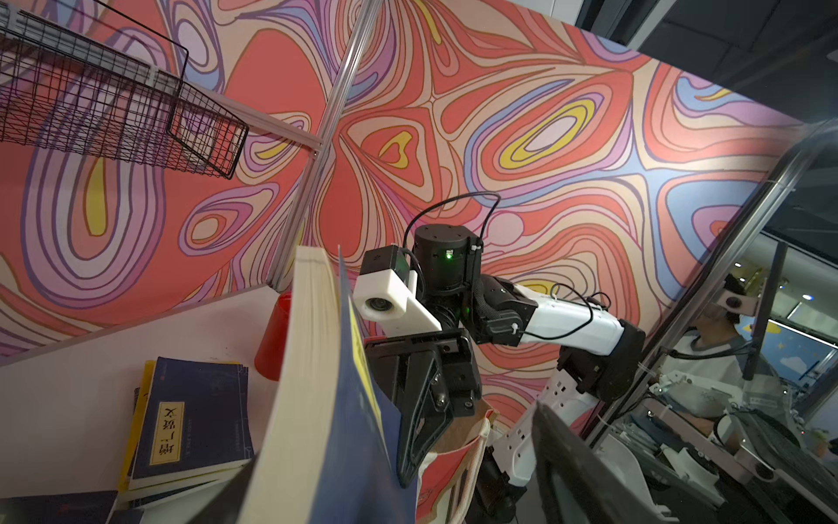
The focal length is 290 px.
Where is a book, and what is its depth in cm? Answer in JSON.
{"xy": [193, 441], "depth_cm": 41.2}
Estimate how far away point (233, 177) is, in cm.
69.4
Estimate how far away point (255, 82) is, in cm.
63.0
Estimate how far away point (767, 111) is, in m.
0.608
